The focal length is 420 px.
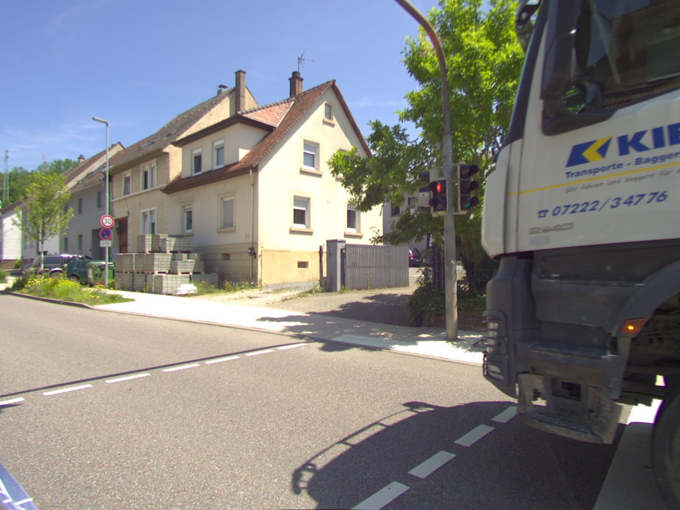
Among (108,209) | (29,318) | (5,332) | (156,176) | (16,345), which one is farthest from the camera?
(108,209)

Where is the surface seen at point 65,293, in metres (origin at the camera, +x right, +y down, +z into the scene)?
(-10.03, 1.39, 15.20)

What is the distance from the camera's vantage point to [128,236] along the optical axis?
26.9 metres

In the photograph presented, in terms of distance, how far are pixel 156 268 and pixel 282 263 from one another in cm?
537

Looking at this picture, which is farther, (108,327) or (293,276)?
(293,276)

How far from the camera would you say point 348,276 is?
1495cm

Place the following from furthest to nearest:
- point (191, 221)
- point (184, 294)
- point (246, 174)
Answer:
1. point (191, 221)
2. point (246, 174)
3. point (184, 294)

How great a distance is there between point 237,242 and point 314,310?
8.26 m

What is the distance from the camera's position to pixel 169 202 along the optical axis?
2320 cm

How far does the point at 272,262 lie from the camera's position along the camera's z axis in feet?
59.8

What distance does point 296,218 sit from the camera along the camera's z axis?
1994 cm

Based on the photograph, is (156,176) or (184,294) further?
(156,176)

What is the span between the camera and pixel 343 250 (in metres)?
14.9

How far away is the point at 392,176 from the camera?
8.60 m

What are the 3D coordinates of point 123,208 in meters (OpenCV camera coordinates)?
(-14.32, -3.00, 27.51)

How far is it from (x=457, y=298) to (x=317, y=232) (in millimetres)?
12321

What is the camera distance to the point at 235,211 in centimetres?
1901

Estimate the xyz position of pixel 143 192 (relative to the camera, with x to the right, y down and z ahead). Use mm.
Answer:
(-12137, -3765, 25724)

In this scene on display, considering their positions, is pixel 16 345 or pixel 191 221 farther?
pixel 191 221

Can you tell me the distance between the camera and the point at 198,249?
2101cm

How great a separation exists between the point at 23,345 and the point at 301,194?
44.2 ft

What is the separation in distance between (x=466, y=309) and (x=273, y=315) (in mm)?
5212

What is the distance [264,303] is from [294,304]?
1329 millimetres
